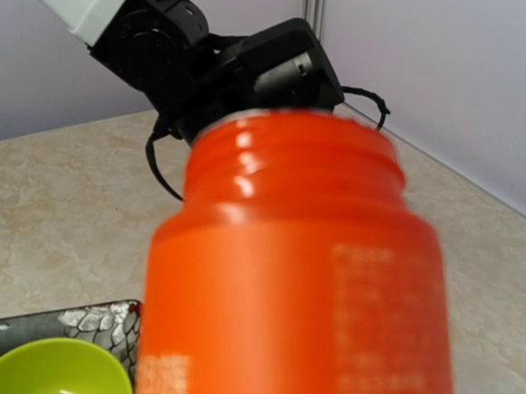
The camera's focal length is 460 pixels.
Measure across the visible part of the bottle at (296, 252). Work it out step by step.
Real span ≈ 4.5 cm
Edge pixels: (150, 252), (440, 252)
Span in pixels = 440 - 150 = 290 px
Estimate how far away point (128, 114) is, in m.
0.812
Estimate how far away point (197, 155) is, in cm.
7.6
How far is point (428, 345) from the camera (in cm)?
5.8
